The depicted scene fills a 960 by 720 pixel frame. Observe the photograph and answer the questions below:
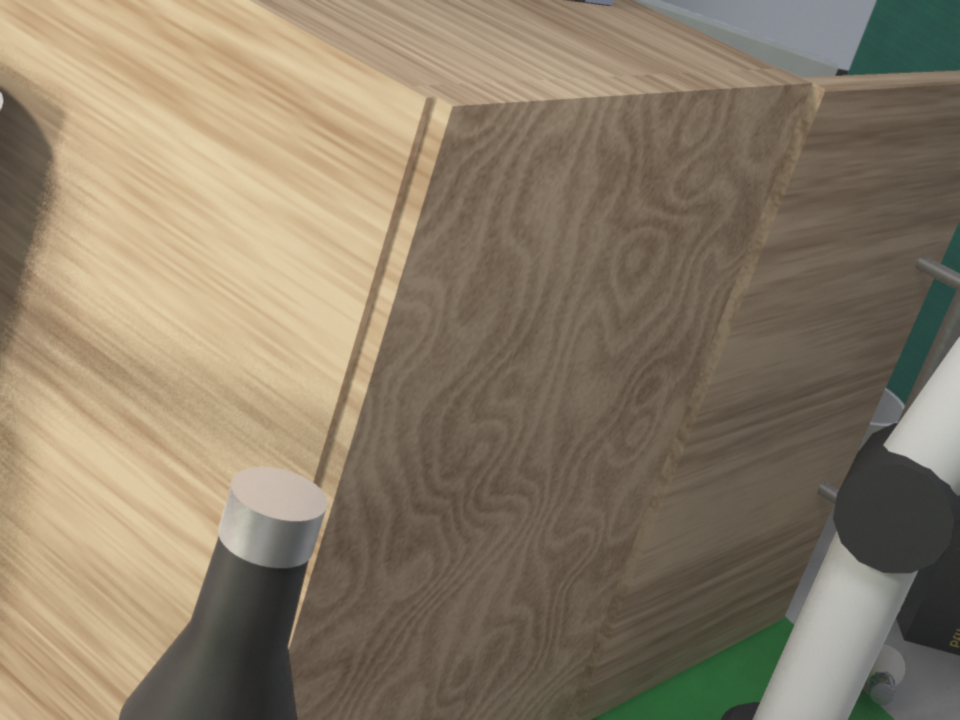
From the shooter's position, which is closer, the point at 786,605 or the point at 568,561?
the point at 568,561

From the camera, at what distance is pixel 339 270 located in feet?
1.884

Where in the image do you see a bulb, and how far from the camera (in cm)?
[885, 675], 96.3 cm

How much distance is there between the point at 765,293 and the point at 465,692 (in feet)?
0.729

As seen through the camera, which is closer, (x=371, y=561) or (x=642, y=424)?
(x=371, y=561)

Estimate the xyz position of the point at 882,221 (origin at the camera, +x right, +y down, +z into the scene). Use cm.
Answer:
(19.5, -6.7, 83.7)

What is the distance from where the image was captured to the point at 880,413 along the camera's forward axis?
1.100 m

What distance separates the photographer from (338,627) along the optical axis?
25.32 inches

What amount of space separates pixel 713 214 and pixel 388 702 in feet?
0.789

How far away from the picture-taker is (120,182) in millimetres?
636

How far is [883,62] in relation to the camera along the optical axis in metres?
3.311

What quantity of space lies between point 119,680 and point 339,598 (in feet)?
0.362

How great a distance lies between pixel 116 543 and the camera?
0.670m

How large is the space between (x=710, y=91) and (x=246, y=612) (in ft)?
0.903

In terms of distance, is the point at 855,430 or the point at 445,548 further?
the point at 855,430

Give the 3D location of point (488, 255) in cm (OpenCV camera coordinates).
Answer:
(0.3, -3.6, 59.7)

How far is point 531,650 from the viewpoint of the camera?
788 mm

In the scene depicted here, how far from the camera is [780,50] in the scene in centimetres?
216.6
